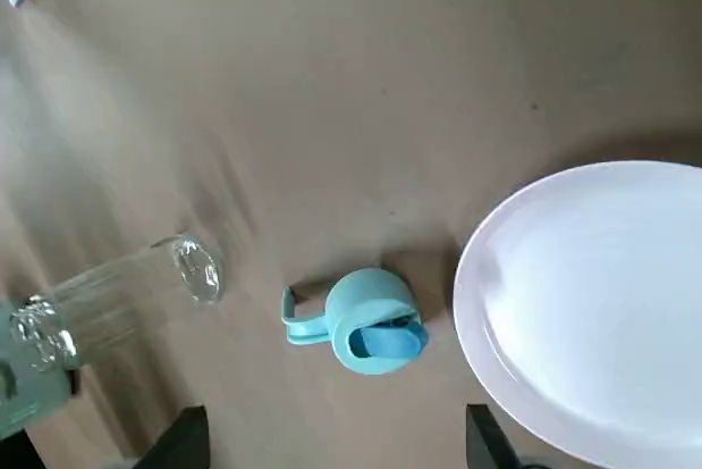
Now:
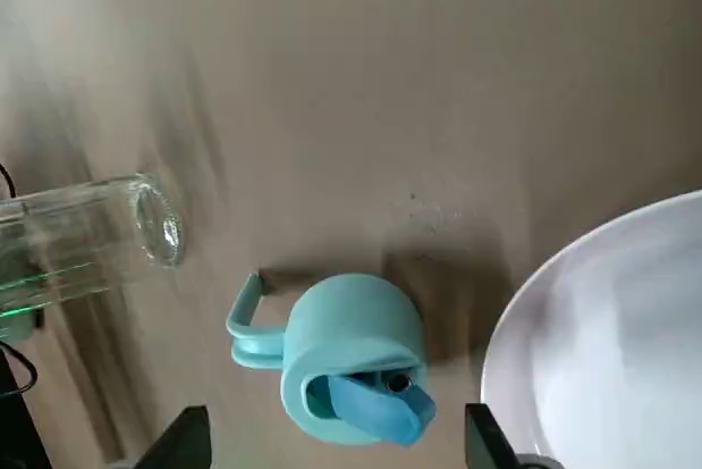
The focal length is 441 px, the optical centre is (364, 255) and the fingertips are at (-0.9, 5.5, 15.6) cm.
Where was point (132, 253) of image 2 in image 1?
[177, 299]
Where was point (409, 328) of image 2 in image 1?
[404, 294]
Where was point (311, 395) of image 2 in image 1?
[351, 346]
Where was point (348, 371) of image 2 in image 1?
[372, 323]
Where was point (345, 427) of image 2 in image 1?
[377, 360]
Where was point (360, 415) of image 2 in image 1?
[384, 348]
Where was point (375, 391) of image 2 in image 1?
[391, 329]
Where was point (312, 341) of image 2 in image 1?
[345, 312]
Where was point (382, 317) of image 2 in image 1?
[386, 289]
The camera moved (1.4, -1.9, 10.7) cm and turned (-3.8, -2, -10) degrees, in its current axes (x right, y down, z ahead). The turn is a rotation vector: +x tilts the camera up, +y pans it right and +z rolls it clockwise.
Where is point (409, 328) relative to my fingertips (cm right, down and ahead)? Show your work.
Same point in image 1: (404, 294)
Lens distortion: small
Without the rotation = (404, 294) rotated by (3.8, 2, 10) degrees = (414, 273)
Disparity in y = 273 - 328 = -55 px
Pixels from centre = 273 - 255 = 18 px
Depth = (focal length * move down - pixels from centre * move ahead) / disparity = (441 * (-1.9) - 18 * 10.7) / (-55) = (-837.9 - 192.6) / (-55) = -1030.5 / (-55) = 18.7 cm
Right of the camera = (x - centre x) * depth / focal length = (409 - 364) * 18.7 / 441 = 1.9 cm
Down from the camera = (y - centre y) * depth / focal length = (328 - 255) * 18.7 / 441 = 3.1 cm
Offset = (right, down, depth) - fingertips = (1.9, 3.1, 18.7) - (-0.9, 5.5, 15.6) = (2.8, -2.4, 3.1) cm
Between the fingers? no
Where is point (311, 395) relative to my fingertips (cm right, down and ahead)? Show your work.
Same point in image 1: (351, 346)
Lens distortion: small
Without the rotation = (351, 346) rotated by (3.8, 2, 10) degrees = (353, 314)
Disparity in y = 314 - 395 = -81 px
Pixels from centre = 314 - 255 = 59 px
Depth = (focal length * move down - pixels from centre * move ahead) / disparity = (441 * (-1.9) - 59 * 10.7) / (-81) = (-837.9 - 631.3) / (-81) = -1469.2 / (-81) = 18.1 cm
Right of the camera = (x - centre x) * depth / focal length = (311 - 364) * 18.1 / 441 = -2.2 cm
Down from the camera = (y - centre y) * depth / focal length = (395 - 255) * 18.1 / 441 = 5.7 cm
Offset = (right, down, depth) - fingertips = (-2.2, 5.7, 18.1) - (-0.9, 5.5, 15.6) = (-1.3, 0.2, 2.5) cm
Between the fingers? no
